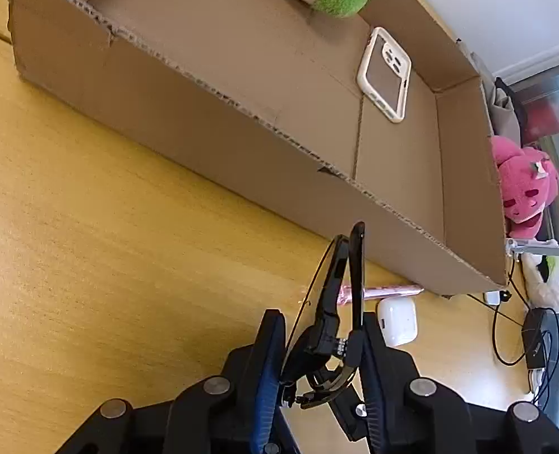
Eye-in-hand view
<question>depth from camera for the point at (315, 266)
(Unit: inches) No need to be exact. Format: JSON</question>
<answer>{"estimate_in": 10}</answer>
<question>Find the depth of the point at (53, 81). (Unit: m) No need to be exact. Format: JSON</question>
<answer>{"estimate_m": 0.14}</answer>
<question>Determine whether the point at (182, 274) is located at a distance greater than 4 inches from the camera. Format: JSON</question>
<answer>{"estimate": true}</answer>
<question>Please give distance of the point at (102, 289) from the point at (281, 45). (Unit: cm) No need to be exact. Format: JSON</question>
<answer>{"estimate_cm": 24}</answer>
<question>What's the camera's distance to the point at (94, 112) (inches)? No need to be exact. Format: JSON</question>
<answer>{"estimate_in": 6}</answer>
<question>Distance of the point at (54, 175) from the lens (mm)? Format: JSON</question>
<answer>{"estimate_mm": 154}</answer>
